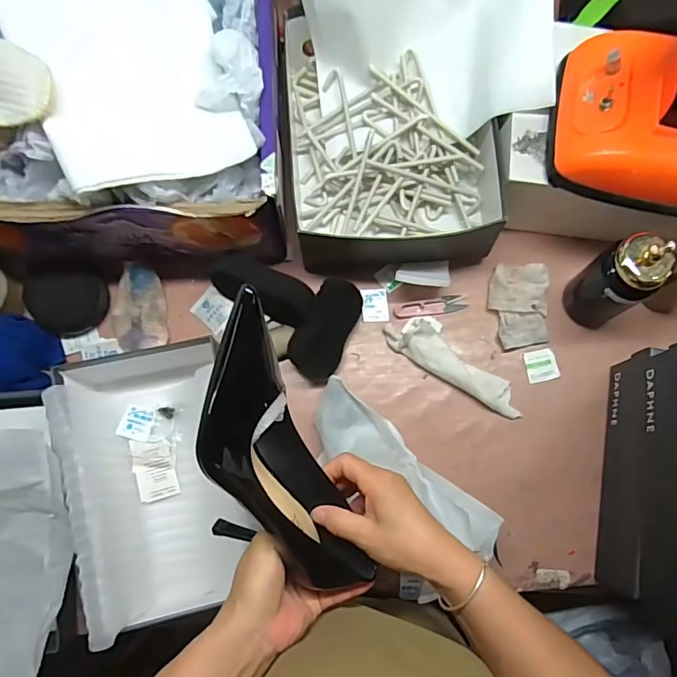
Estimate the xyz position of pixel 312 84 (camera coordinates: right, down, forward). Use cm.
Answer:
(-2.8, -34.4, 74.5)

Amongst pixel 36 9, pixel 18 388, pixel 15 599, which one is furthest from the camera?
pixel 18 388

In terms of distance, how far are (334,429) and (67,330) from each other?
0.372m

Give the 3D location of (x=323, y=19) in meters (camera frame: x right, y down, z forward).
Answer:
(-0.009, -0.380, 0.663)

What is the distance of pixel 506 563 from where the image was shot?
0.555 m

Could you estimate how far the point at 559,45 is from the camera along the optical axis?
635 millimetres

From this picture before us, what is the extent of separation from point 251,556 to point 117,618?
250 millimetres

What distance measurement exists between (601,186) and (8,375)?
2.486 ft

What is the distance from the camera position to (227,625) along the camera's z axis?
0.309 metres

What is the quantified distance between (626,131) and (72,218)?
0.603 meters

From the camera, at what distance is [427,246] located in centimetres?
65.0

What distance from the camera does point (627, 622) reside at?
0.586m

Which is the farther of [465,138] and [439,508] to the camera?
[465,138]

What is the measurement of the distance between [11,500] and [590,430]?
693 mm

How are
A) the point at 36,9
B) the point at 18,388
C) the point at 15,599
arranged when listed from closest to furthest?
the point at 15,599
the point at 36,9
the point at 18,388

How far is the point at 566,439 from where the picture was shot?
60.6cm

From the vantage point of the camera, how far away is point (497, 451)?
0.599 meters

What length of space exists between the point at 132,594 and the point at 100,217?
0.412 m

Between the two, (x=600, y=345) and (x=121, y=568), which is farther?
(x=600, y=345)

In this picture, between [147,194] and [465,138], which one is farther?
[465,138]

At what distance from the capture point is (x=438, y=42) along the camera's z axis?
0.674 m

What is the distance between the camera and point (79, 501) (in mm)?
513

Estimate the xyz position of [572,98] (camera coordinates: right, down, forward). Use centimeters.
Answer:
(27.4, -26.5, 56.8)
